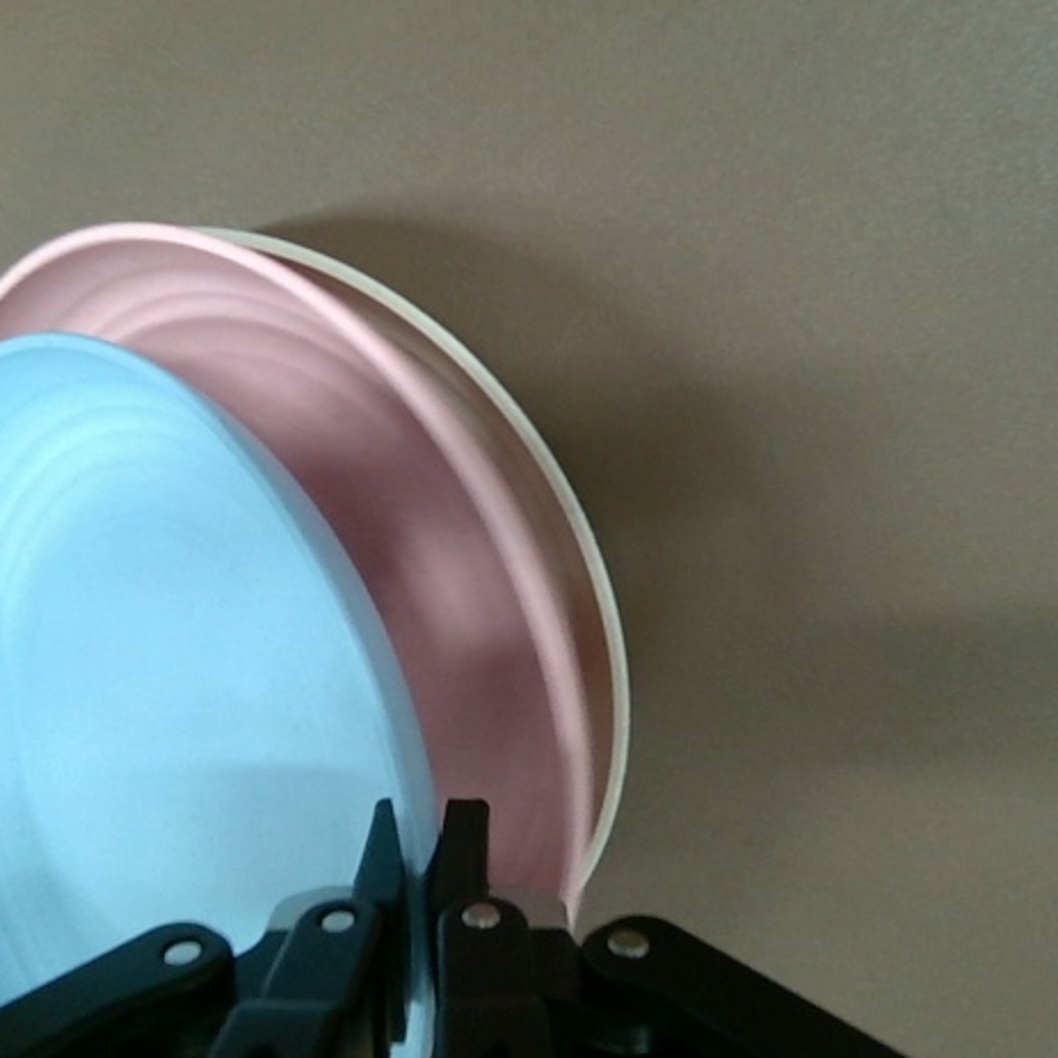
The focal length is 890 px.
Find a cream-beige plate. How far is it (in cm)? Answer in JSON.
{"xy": [588, 595], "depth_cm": 18.9}
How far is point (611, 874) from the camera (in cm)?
22.2
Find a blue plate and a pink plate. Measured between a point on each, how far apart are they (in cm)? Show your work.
Blue plate: at (122, 707), depth ≈ 21.2 cm
Pink plate: at (451, 570), depth ≈ 19.2 cm
Offset in the image plane ≈ 8.7 cm
Depth offset = 21.2 - 19.2 = 2.0 cm
Straight-line distance = √(offset in the image plane² + depth offset²) = √(8.7² + 2.0²) = 8.9 cm
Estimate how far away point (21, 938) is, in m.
0.23
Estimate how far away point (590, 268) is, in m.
0.18
